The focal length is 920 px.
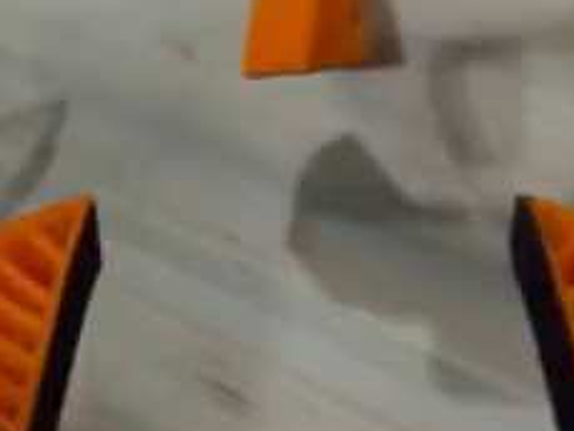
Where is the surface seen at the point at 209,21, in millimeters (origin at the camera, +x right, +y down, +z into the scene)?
(-30, -75, 350)

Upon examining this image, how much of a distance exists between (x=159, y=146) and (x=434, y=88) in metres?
0.11

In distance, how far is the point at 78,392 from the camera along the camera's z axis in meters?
0.40

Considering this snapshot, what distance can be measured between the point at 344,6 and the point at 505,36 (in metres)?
0.06

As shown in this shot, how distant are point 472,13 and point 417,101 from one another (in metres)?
0.04

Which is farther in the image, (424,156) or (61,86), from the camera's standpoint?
(61,86)

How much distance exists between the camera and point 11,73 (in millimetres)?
378

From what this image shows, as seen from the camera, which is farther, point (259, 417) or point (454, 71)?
point (259, 417)

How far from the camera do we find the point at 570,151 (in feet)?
1.06

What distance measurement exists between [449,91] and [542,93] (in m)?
0.03

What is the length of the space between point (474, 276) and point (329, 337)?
0.06m

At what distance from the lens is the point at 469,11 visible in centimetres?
32.3

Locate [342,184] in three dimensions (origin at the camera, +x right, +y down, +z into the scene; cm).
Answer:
(2.1, -1.2, 34.8)

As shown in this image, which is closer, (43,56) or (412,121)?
(412,121)

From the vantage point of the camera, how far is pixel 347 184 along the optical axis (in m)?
0.35

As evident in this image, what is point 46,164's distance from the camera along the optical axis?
0.38 m

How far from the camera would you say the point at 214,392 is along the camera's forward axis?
0.38m

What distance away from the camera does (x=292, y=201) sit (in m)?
0.35

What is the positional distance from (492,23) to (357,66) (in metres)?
0.05

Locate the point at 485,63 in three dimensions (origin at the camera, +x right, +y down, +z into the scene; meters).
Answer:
(0.071, -0.054, 0.325)

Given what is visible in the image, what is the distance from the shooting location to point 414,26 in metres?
0.33
